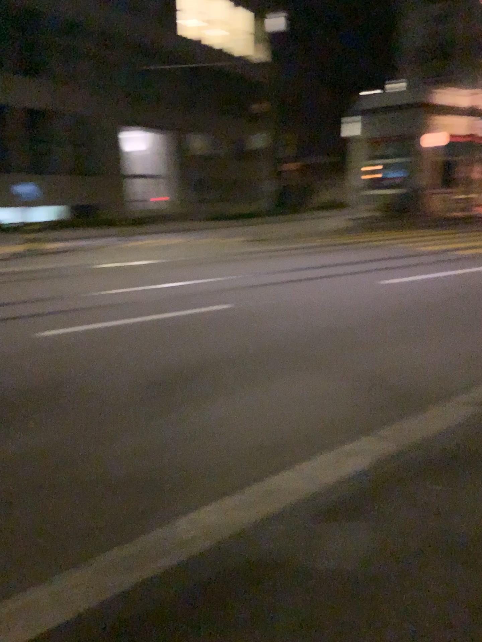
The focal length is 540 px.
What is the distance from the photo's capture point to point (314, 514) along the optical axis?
2713 mm

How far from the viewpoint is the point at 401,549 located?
2.40 meters

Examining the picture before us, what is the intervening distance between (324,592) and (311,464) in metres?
1.11

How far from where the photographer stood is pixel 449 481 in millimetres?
2922

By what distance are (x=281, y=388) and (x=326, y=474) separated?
158cm

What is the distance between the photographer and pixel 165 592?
221cm

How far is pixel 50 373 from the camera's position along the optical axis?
4.94 meters

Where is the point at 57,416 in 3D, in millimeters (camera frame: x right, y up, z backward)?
(-1409, -792, -4172)

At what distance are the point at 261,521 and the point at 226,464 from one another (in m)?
0.80

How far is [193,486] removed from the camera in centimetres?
318

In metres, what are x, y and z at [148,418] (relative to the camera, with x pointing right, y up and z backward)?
(-0.71, -0.81, -4.16)

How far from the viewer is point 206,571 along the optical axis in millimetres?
2314

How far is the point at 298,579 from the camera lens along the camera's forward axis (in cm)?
225

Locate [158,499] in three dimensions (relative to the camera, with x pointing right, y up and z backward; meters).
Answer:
(-0.46, -1.05, -3.05)

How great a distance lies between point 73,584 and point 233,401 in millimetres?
2312

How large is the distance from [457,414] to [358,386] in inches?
39.5

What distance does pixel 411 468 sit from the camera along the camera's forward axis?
3.09 m
